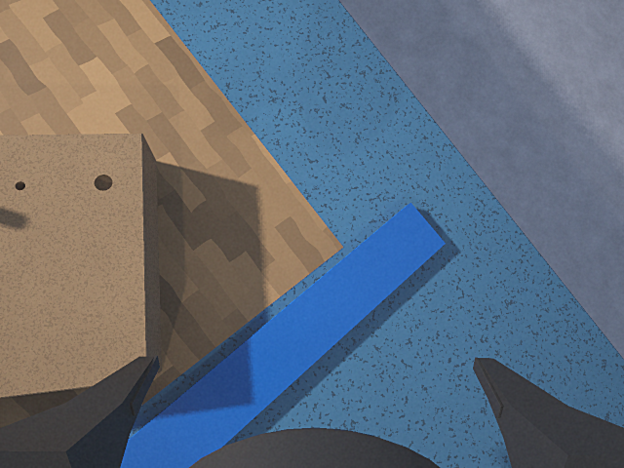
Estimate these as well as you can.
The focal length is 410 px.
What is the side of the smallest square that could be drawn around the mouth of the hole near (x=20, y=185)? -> 0.005 metres
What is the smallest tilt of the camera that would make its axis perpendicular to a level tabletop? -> 16°
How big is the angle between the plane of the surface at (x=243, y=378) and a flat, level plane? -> 0°
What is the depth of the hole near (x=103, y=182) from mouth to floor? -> 0.004 metres
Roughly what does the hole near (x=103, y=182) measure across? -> 0.009 metres
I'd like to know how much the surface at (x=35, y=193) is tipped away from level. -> 0°
